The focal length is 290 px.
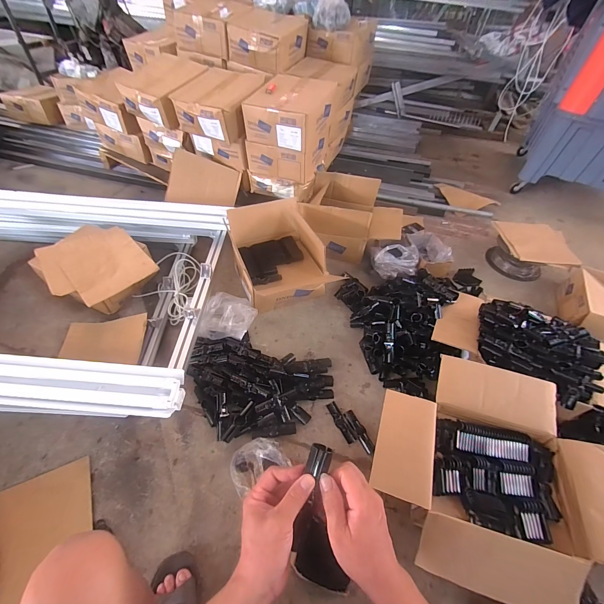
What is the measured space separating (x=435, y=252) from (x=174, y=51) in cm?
169.9

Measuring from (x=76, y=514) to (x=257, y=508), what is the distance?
0.665 m

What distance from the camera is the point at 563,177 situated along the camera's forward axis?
1917 mm

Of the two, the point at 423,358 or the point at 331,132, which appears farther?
the point at 331,132

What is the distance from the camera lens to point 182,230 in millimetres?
1251

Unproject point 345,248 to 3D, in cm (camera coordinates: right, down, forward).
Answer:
(18.5, -23.3, 130.2)

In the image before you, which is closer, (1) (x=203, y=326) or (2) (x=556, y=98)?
(1) (x=203, y=326)

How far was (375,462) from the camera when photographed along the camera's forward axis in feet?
2.293

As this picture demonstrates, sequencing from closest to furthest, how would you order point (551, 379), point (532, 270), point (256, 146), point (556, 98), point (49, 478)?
point (49, 478) → point (551, 379) → point (256, 146) → point (532, 270) → point (556, 98)

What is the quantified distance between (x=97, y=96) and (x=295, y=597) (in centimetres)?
208.5

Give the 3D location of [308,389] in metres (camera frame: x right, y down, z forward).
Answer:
(0.018, 0.279, 0.907)

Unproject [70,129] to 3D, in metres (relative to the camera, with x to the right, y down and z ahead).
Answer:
(-1.542, -1.139, 1.912)

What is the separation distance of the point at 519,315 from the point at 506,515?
551 millimetres

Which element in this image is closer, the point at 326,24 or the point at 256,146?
the point at 256,146

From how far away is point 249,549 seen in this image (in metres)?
0.333

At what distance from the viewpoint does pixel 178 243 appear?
1283 mm

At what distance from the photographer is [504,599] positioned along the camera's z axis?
0.601 m

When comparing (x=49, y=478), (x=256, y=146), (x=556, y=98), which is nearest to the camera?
(x=49, y=478)

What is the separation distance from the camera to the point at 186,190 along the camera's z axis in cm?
133.2

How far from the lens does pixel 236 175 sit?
1368mm

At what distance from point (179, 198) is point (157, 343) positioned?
2.319 ft

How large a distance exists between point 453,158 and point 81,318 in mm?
2624

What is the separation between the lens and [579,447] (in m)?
0.721
